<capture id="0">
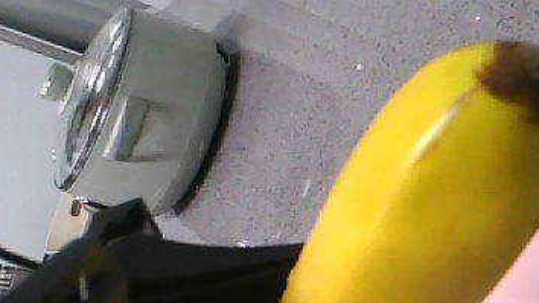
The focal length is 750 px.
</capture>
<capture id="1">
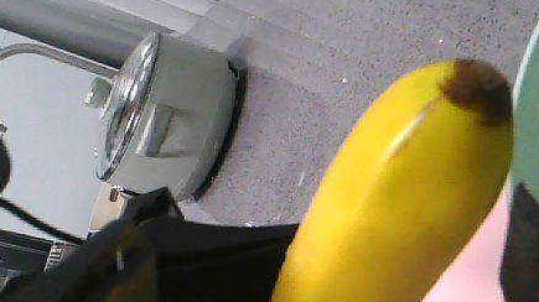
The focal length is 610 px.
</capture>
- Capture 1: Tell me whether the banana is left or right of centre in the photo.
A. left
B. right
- B
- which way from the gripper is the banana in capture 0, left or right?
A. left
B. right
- B
